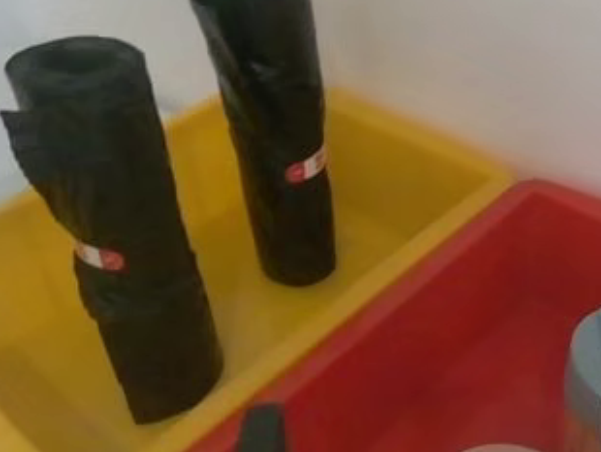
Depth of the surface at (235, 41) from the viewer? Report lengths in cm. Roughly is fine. Approximately 31 cm.
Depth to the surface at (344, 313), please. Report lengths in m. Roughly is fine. Approximately 0.29 m.
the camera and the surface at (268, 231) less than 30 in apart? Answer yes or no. Yes.
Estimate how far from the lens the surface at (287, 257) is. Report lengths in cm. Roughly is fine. Approximately 39 cm.
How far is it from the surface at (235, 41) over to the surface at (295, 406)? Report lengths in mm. Approximately 147 mm.
